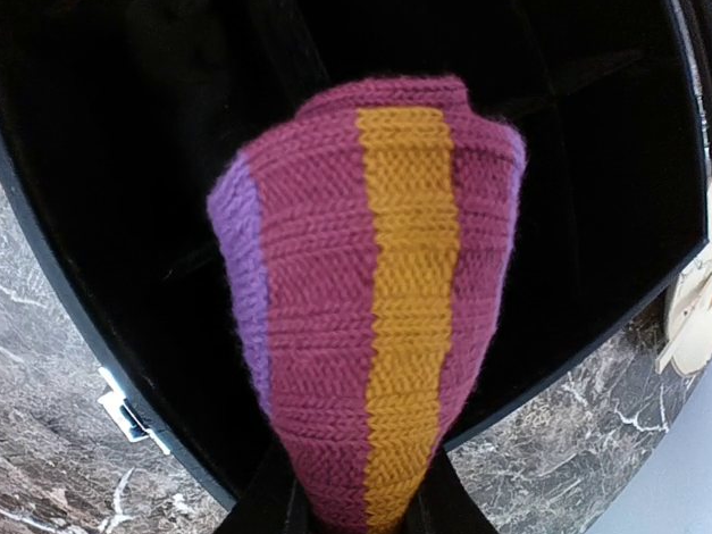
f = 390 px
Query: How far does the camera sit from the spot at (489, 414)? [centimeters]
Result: 11.7 centimeters.
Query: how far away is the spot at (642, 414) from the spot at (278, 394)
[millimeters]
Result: 403 millimeters.
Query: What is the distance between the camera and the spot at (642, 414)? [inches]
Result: 11.7 inches.
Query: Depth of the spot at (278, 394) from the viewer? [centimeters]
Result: 5.3 centimeters.
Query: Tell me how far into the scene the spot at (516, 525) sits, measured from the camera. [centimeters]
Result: 27.8 centimeters.
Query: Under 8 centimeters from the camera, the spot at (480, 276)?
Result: Yes.
